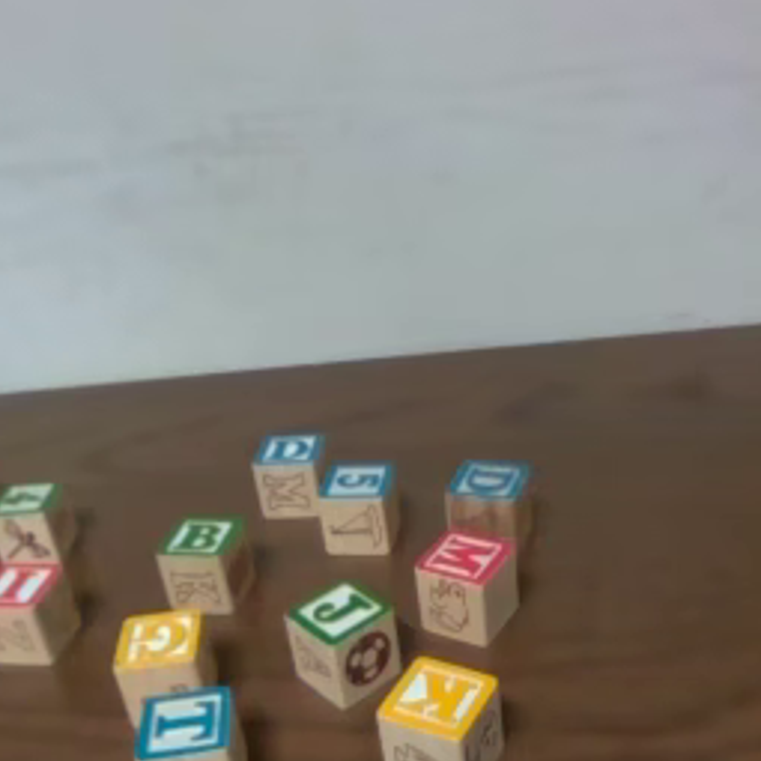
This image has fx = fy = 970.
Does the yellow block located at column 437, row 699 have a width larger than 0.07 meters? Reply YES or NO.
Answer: NO.
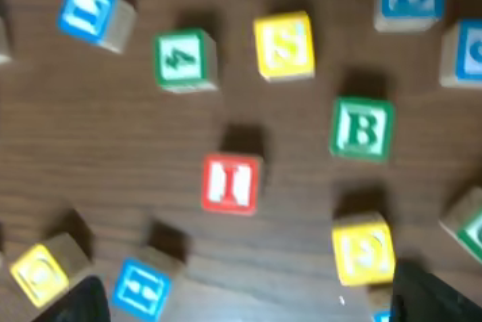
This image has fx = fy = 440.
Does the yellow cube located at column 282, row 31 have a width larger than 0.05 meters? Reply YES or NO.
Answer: NO.
